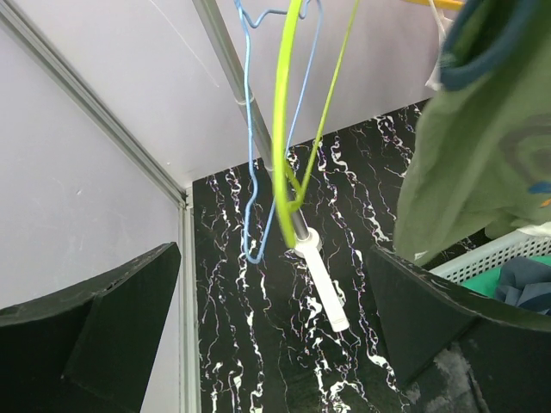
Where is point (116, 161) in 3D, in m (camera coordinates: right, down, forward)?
(-0.330, -0.100, 0.689)

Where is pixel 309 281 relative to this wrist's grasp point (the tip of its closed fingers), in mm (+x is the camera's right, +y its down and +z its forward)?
(65, 120, 498)

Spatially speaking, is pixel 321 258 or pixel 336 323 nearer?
pixel 336 323

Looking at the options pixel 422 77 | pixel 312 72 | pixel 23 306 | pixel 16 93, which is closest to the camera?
pixel 23 306

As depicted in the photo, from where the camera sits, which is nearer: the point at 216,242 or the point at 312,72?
the point at 312,72

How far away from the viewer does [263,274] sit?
687 millimetres

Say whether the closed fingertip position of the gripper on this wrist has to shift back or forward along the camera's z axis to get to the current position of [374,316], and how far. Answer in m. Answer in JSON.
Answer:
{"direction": "back", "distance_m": 0.024}

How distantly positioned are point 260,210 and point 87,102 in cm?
40.7

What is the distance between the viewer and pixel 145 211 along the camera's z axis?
0.737 meters

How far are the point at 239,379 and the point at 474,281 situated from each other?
0.419 metres

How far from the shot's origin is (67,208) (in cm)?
52.4

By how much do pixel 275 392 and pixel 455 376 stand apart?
561mm

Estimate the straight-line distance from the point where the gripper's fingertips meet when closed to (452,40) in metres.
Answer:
0.169

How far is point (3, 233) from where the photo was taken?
0.411 meters

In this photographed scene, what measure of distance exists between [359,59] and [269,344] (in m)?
0.589

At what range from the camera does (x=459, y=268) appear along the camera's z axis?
482 mm

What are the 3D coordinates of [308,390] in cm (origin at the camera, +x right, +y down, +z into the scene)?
(5.2, 29.7, 54.7)

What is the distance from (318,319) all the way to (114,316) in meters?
0.556

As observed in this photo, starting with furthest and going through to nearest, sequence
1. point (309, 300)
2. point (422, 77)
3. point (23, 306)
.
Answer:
1. point (422, 77)
2. point (309, 300)
3. point (23, 306)

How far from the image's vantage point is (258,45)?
2.060 feet

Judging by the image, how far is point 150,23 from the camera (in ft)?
1.844

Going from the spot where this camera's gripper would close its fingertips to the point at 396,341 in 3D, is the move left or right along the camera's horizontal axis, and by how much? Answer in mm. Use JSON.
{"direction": "right", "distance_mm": 40}

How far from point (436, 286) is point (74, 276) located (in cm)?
53.7

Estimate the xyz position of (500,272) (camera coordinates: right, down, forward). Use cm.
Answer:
(33.3, 9.3, 49.4)

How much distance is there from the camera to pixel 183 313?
2.269 feet

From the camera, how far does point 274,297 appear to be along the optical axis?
65.3cm

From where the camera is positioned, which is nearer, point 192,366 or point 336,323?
point 336,323
